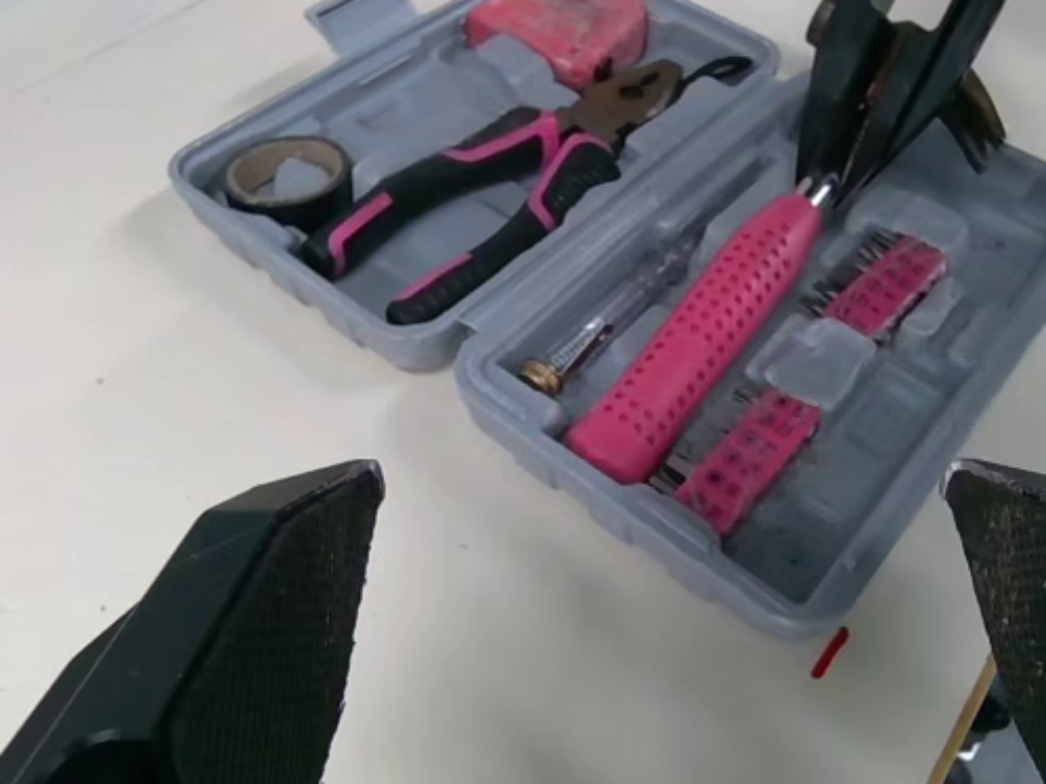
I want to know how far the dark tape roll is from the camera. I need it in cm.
28.0 cm
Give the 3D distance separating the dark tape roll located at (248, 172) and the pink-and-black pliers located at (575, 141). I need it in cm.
11.2 cm
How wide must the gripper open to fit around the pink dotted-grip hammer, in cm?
2.2 cm
